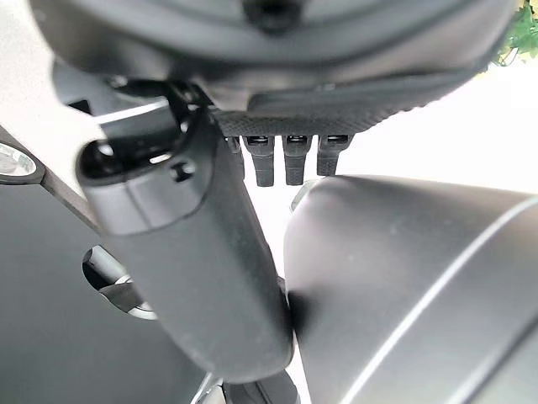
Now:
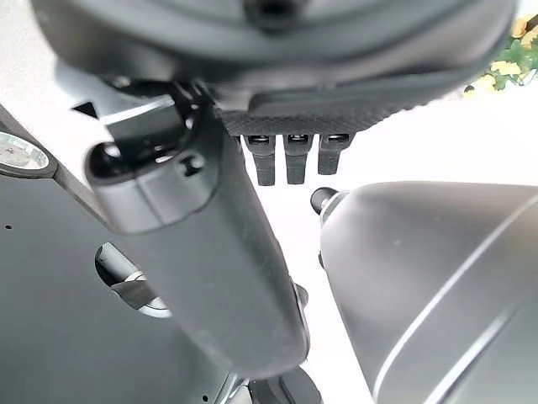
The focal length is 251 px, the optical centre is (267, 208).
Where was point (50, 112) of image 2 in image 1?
[35, 117]
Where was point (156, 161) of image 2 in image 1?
moved
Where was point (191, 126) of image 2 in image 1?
moved
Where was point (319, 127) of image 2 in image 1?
on the gripper
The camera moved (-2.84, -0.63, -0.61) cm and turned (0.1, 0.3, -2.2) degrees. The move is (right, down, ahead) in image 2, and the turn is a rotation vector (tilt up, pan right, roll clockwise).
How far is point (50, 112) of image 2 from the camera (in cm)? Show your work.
Match in image 1: (35, 117)
Lens distortion: small
With the camera's turn undone = (35, 117) rotated by (-0.1, -0.3, 2.2) degrees = (36, 108)
Shift in x = 36 - 50 = -14 px
Pixels from centre = 36 - 267 = -231 px
Depth = (focal length × move right - pixels from centre × move ahead) / shift = (251 × (-2.84) - (-231) × (-0.61)) / (-14) = (-712.84 - 140.91) / (-14) = -853.75 / (-14) = 61.0 cm
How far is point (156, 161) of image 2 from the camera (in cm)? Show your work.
Match in image 1: it moved, so can't triangulate
Depth by eye ≈ 6.1 cm
